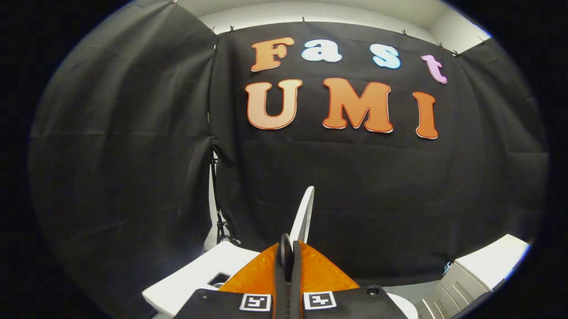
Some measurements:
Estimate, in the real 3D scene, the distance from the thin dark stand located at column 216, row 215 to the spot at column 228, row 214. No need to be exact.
9 centimetres
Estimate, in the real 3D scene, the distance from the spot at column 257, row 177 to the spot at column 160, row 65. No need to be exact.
93 centimetres
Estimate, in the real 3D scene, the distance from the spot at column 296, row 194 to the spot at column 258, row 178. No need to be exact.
25 centimetres
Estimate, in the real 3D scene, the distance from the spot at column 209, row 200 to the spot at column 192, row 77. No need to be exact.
89 centimetres
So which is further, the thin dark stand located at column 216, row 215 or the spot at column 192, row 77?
the thin dark stand located at column 216, row 215
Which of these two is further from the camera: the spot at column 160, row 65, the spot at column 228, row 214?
the spot at column 228, row 214
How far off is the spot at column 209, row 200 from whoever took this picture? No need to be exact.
105 centimetres
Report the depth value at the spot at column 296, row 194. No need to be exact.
100 centimetres
